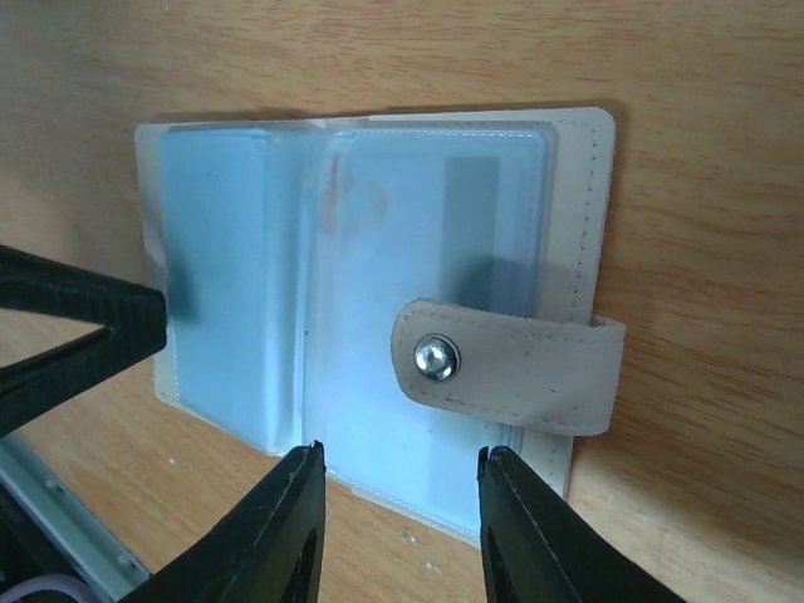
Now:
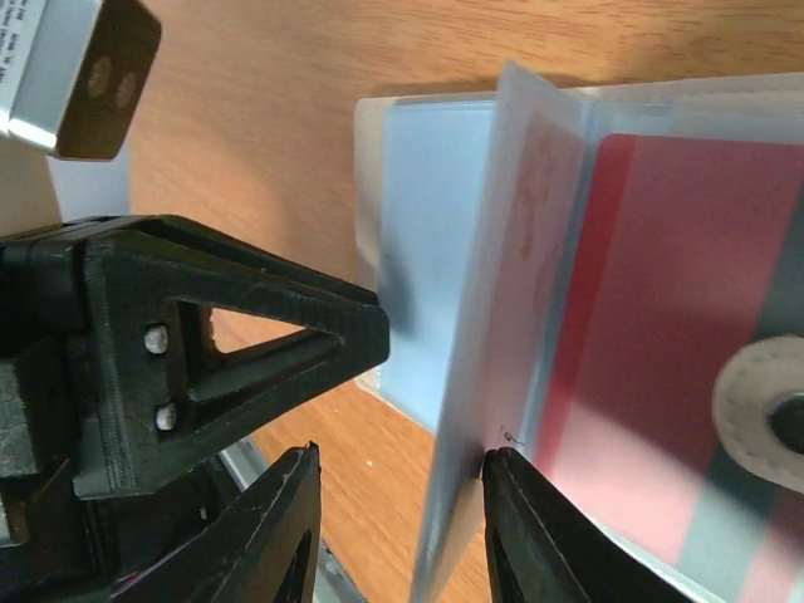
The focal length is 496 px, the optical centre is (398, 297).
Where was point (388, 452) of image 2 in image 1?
[186, 445]
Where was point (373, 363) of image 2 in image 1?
[146, 348]
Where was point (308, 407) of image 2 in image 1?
[107, 420]
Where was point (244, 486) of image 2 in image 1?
[51, 532]
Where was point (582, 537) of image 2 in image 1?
on the gripper
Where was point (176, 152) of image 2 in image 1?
out of view
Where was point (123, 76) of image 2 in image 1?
out of view
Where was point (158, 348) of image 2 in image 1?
out of view
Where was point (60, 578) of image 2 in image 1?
out of view
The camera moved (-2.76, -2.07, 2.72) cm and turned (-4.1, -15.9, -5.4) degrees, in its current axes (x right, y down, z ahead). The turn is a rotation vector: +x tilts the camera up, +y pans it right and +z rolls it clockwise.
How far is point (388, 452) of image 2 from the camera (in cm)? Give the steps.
Same point in image 1: (186, 445)
Lens distortion: small
Without the rotation = (186, 445) rotated by (4.1, 15.9, 5.4) degrees = (327, 385)
Parallax in y = 385 - 452 = -67 px
Pixels from centre = 385 - 297 = 88 px
Depth = (focal length * move down - pixels from centre * move ahead) / parallax = (496 * (-2.07) - 88 * 2.72) / (-67) = (-1026.72 - 239.36) / (-67) = -1266.08 / (-67) = 18.9 cm
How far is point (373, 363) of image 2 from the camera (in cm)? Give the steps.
Same point in image 1: (146, 348)
Lens distortion: small
Without the rotation = (146, 348) rotated by (4.1, 15.9, 5.4) degrees = (300, 294)
Parallax in x = 300 - 373 = -73 px
Pixels from centre = 300 - 398 = -98 px
Depth = (focal length * move right - pixels from centre * move ahead) / parallax = (496 * (-2.76) - (-98) * 2.72) / (-73) = (-1368.96 - (-266.56)) / (-73) = -1102.4 / (-73) = 15.1 cm
